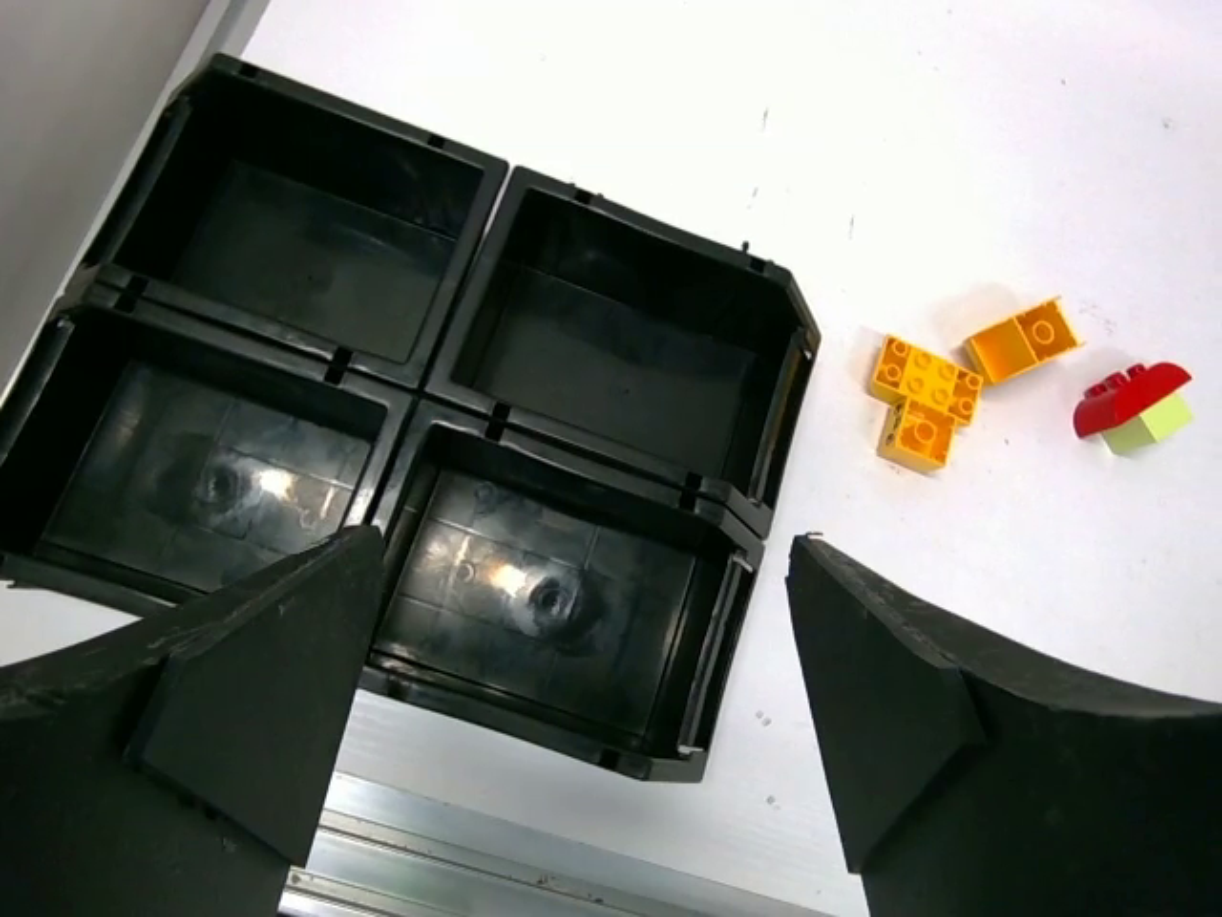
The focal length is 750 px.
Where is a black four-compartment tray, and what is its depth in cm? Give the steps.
Pixel: (646, 344)
Endpoints: (471, 273), (796, 412)
Apparent size = √((796 − 471)² + (412 − 273)²) = 353 px
Actual size ≈ 18.2 cm
Distance from the camera = focal length × actual size / apparent size = 750 × 18.2 / 353 = 38.7 cm
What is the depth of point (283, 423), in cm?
38.2
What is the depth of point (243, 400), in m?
0.380
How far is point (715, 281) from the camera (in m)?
0.374
